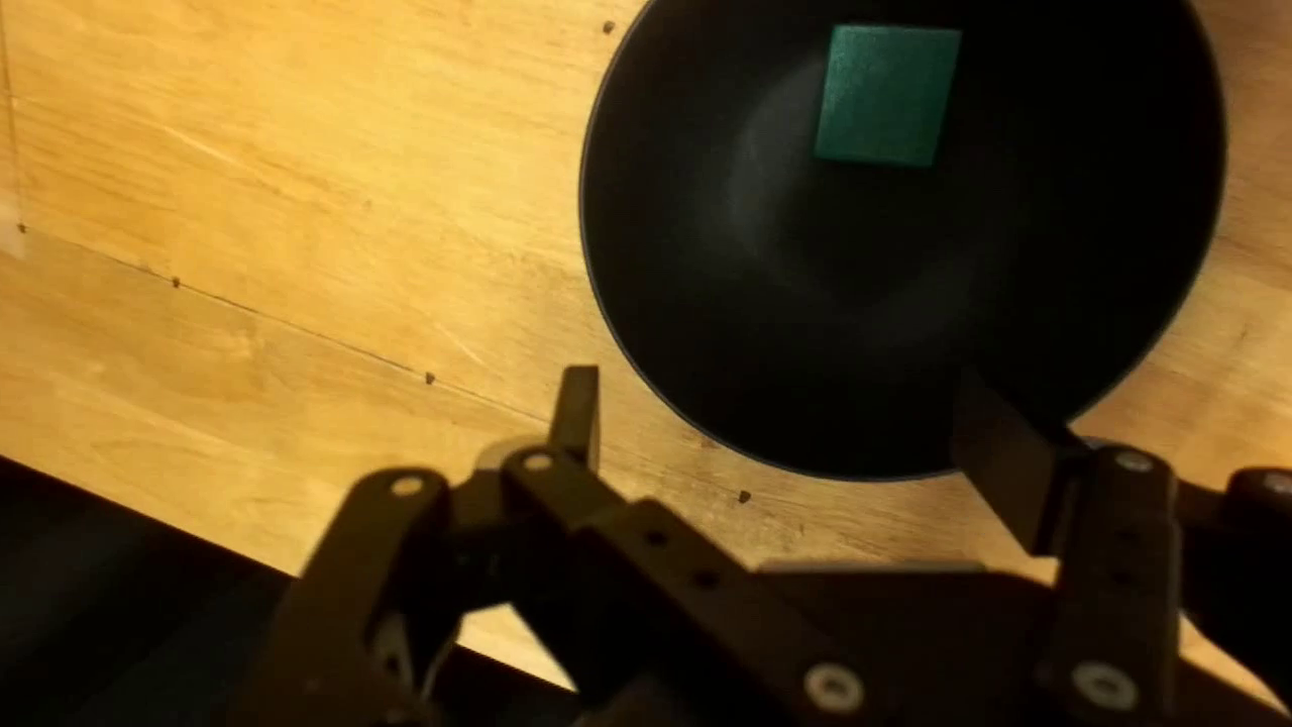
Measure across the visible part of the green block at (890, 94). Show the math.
Physical span ≈ 4.1 cm
Opposite edges: (822, 84), (947, 103)
Apparent span = √((947 - 822)² + (103 - 84)²) = 126 px
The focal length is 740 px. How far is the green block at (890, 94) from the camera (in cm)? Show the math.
Distance = focal length × physical span / apparent span = 740 × 4.1 / 126 = 24.1 cm
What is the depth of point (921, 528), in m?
0.302
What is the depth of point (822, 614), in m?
0.085
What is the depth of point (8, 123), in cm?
35.4
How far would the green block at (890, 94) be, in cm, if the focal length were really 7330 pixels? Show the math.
Distance = focal length × physical span / apparent span = 7330 × 4.1 / 126 = 238.5 cm
